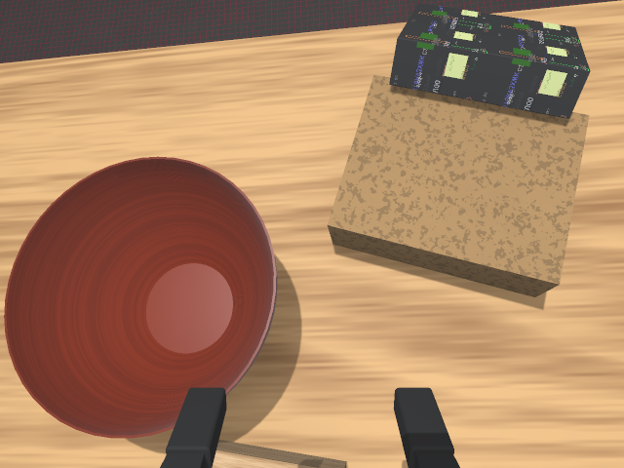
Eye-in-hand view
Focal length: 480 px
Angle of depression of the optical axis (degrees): 72°
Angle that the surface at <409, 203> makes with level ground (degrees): 0°
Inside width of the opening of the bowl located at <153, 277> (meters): 0.15 m
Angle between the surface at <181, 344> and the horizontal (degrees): 0°
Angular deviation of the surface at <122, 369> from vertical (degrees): 36°
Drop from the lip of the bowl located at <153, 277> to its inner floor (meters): 0.08 m
